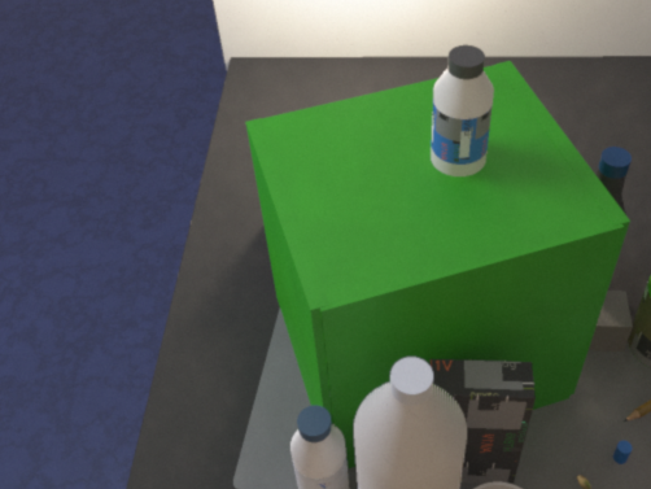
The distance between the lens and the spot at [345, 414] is 77.1 cm.
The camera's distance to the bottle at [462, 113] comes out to 66.9 cm.
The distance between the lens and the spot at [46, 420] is 200.4 cm.
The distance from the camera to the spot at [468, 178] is 72.3 cm.
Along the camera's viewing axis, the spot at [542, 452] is 85.6 cm out.
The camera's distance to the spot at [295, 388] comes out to 92.6 cm.
